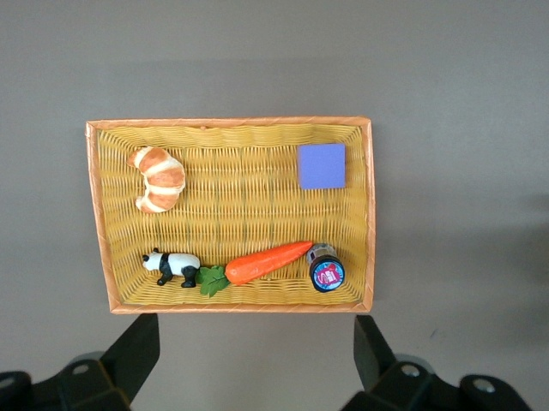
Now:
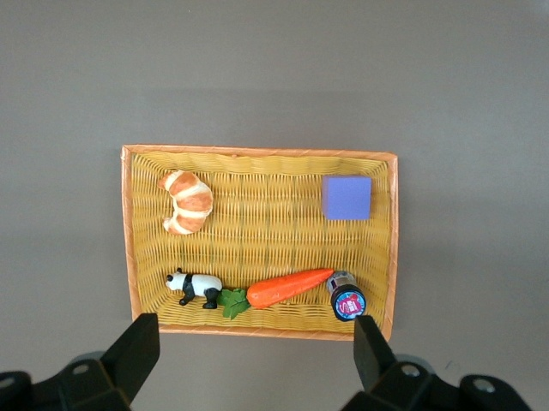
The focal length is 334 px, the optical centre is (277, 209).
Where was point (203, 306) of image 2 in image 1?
[182, 285]
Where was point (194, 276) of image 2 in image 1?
[170, 255]
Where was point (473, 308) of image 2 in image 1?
[456, 275]
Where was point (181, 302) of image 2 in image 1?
[159, 282]
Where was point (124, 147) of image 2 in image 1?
[88, 123]
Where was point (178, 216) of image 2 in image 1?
[150, 193]
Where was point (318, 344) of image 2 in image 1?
[302, 319]
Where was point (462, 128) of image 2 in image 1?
[439, 91]
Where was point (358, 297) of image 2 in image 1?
[336, 267]
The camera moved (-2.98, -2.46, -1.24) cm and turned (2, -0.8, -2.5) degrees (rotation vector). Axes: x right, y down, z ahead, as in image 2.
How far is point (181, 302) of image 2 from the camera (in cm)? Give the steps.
In image 1: (159, 282)
Lens distortion: small
Without the rotation = (159, 282) rotated by (-2, 0.8, 2.5) degrees = (160, 289)
Shift in x = 160 - 181 = -21 px
Pixels from centre = 160 - 277 = -117 px
Depth = (focal length * move right - pixels from centre * move ahead) / shift = (334 * (-2.98) - (-117) * (-1.24)) / (-21) = (-995.32 - 145.08) / (-21) = -1140.4 / (-21) = 54.3 cm
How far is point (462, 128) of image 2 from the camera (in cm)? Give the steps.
In image 1: (439, 91)
Lens distortion: small
Without the rotation = (439, 91) rotated by (-2, 0.8, 2.5) degrees = (448, 110)
Shift in y = 110 - 128 = -18 px
Pixels from centre = 110 - 209 = -99 px
Depth = (focal length * move down - pixels from centre * move ahead) / shift = (334 * (-2.46) - (-99) * (-1.24)) / (-18) = (-821.64 - 122.76) / (-18) = -944.4 / (-18) = 52.5 cm
